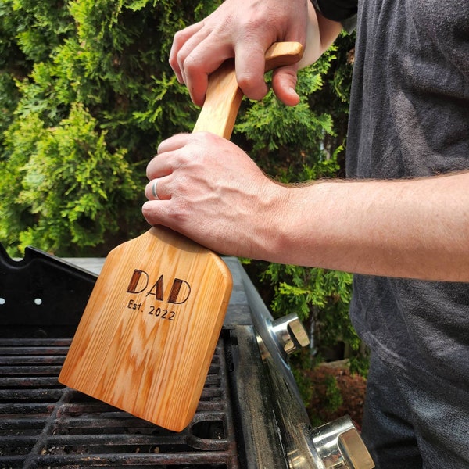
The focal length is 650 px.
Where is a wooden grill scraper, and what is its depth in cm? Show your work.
Position in the image: (162, 302)
Endpoints: (121, 408), (274, 45)
Size in pixels = √((274 - 121)² + (408 - 45)²) = 394 px
Real size ≈ 38.0 cm
Depth = focal length × real size / size in pixels = 650 × 38.0 / 394 = 62.7 cm
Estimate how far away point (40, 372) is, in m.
0.671
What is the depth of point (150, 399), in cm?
59.9
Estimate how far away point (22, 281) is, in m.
0.728
